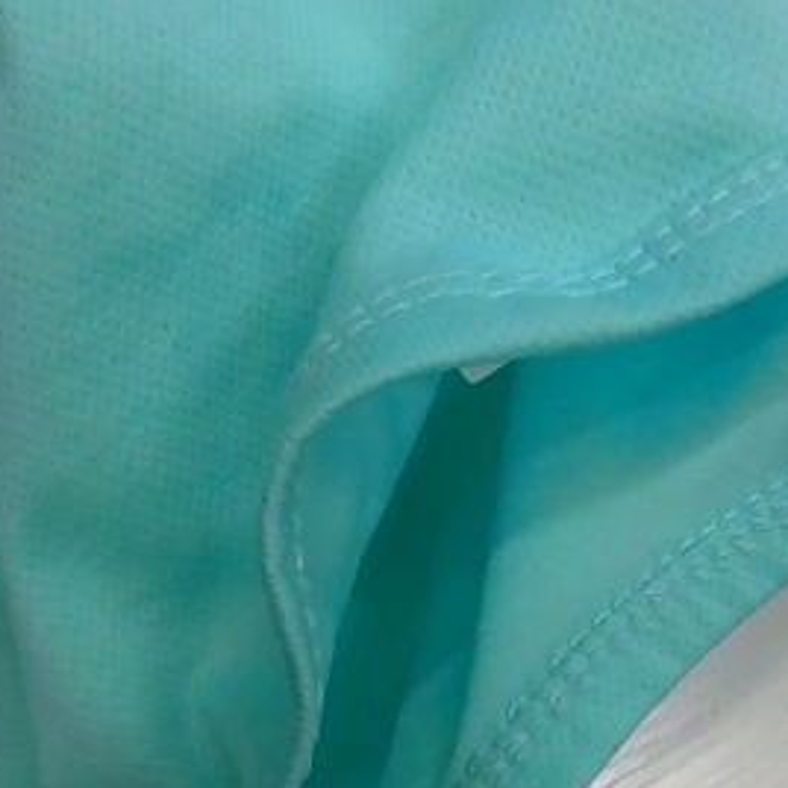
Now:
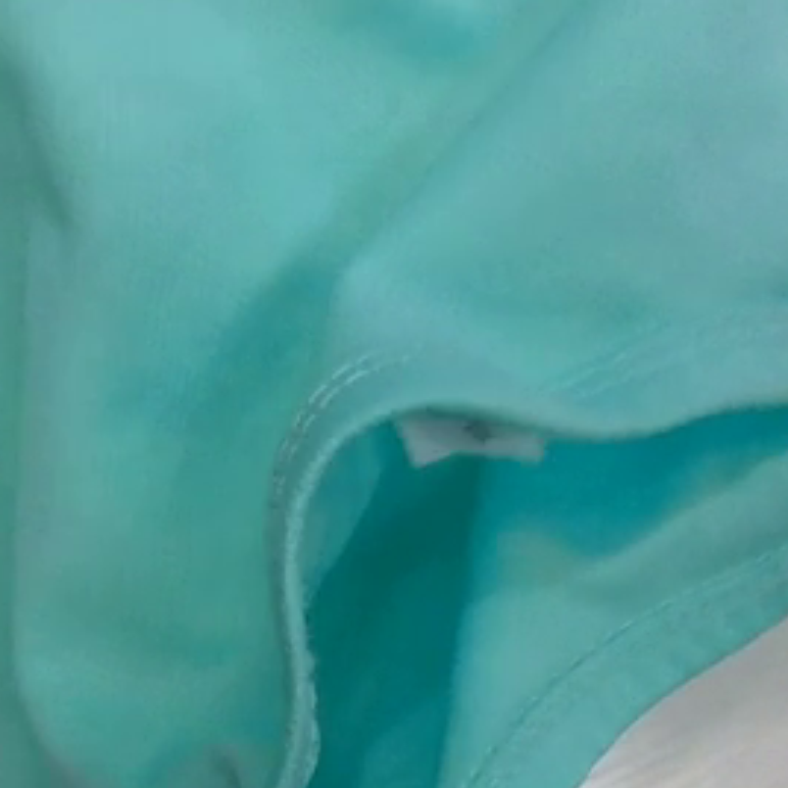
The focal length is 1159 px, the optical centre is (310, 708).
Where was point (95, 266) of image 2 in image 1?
[66, 109]
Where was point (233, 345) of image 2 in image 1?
[233, 196]
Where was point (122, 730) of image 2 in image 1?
[124, 655]
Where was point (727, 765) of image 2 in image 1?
out of view
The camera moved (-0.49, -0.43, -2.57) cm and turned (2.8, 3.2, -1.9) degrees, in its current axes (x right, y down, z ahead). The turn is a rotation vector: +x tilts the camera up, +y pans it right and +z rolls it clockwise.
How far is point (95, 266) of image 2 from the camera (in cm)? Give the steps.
Match in image 1: (66, 109)
Lens distortion: small
Without the rotation = (66, 109) rotated by (-2.8, -3.2, 1.9) degrees = (23, 163)
Shift in y = 163 - 266 = -103 px
Pixels from centre = 163 - 708 = -545 px
Depth = (focal length * move down - pixels from centre * move ahead) / shift = (1159 * (-0.43) - (-545) * (-2.57)) / (-103) = (-498.37 - 1400.65) / (-103) = -1899.02 / (-103) = 18.4 cm
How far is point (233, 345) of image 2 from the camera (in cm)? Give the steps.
Match in image 1: (233, 196)
Lens distortion: small
Without the rotation = (233, 196) rotated by (-2.8, -3.2, 1.9) degrees = (186, 257)
Shift in y = 257 - 345 = -88 px
Pixels from centre = 257 - 708 = -451 px
Depth = (focal length * move down - pixels from centre * move ahead) / shift = (1159 * (-0.43) - (-451) * (-2.57)) / (-88) = (-498.37 - 1159.07) / (-88) = -1657.44 / (-88) = 18.8 cm
